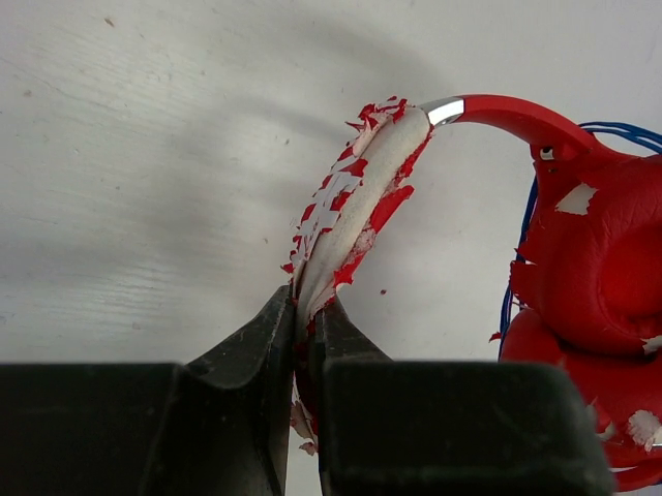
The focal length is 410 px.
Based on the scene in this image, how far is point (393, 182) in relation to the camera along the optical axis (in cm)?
12.4

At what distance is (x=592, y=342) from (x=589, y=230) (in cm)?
4.4

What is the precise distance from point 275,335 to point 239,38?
16.0cm

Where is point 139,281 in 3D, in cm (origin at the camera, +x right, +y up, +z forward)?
(-8.9, -1.4, 19.7)

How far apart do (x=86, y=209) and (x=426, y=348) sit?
0.892ft

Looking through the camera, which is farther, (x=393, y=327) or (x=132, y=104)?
(x=393, y=327)

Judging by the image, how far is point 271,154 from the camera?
219 mm

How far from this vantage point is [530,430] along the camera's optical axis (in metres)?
0.031

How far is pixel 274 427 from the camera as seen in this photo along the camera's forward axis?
7.9 cm

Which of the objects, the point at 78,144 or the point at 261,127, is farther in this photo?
the point at 261,127

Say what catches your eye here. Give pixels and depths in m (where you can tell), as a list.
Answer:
- thin blue cord (528,221)
- white table (156,155): 0.187 m
- glossy red over-ear headphones (590,259): 0.148 m

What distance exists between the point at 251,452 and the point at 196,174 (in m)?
0.162

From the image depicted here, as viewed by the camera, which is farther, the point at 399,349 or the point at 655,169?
the point at 399,349

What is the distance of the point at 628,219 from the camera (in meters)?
0.142

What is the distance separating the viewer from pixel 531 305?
6.71 inches

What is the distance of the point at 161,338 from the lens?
0.210 meters

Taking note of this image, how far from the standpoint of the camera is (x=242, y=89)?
201mm

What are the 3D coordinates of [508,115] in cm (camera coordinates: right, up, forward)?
(6.4, 4.7, 13.9)
